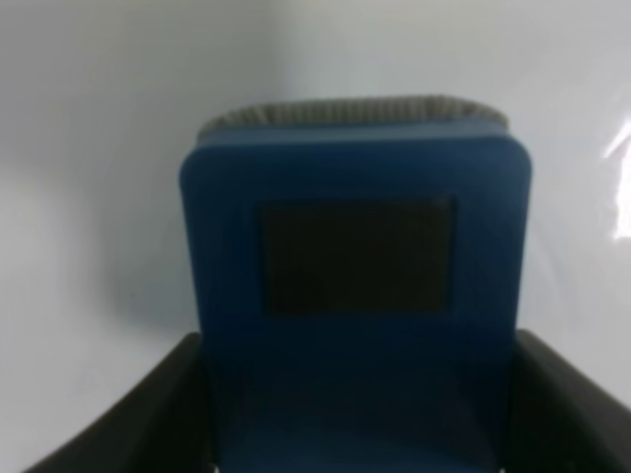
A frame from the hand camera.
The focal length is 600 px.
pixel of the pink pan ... Pink pan not visible
estimated depth of pixel [431, 223] (cm) ... 9
pixel [328, 314] range from camera (cm) ... 10
pixel of the eraser ... [356, 287]
